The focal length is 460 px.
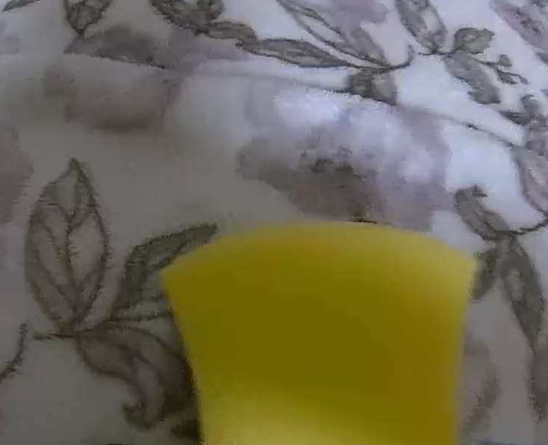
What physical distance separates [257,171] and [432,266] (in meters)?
0.07

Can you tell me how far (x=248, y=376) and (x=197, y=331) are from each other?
0.01 m

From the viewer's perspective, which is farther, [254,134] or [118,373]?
[254,134]

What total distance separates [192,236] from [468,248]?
98mm

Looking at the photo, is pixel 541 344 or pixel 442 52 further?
pixel 442 52

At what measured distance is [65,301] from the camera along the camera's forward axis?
12.0cm

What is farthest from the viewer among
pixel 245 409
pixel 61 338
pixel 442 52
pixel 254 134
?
pixel 442 52

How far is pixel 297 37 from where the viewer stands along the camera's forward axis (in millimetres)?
177

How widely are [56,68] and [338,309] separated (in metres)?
0.12

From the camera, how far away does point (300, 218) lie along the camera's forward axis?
0.480 ft

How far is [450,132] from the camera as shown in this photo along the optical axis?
160 mm

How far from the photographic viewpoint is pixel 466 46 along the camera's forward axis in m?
0.20

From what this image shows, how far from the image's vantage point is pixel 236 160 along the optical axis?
0.485ft

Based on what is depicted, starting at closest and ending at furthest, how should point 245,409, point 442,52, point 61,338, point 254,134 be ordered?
point 245,409 < point 61,338 < point 254,134 < point 442,52

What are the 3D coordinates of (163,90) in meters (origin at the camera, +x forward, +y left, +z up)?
(0.142, 0.035, 0.044)

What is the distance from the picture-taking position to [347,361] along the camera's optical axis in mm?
94

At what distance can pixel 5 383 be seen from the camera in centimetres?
10.7

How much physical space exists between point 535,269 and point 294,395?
0.416 ft

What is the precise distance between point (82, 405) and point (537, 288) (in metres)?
0.17

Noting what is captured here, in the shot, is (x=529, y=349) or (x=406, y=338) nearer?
(x=406, y=338)

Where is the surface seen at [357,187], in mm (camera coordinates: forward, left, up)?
(156, -28, 12)

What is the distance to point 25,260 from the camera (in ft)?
0.40

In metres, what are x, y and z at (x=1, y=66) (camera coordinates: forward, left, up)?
(0.141, 0.097, 0.062)
